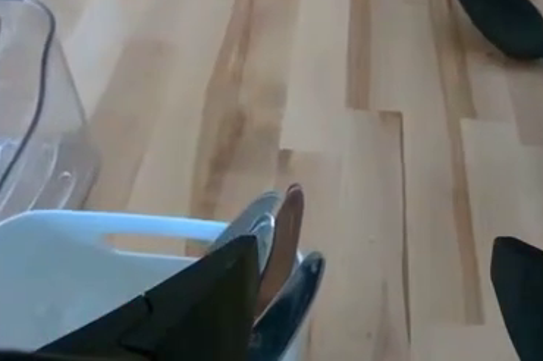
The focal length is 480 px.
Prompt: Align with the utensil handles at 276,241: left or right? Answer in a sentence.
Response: Measured against the claw, the utensil handles at 276,241 lies left.

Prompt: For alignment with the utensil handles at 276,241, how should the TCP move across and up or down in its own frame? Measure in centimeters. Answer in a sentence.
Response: Aligning the claw with the utensil handles at 276,241 in the tool frame takes 3.5 cm left and 4.0 cm down.

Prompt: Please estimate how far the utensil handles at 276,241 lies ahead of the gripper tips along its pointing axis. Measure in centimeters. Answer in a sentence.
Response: Along the gripper's pointing direction, the utensil handles at 276,241 lies ahead of the fingertips by 8.2 cm.

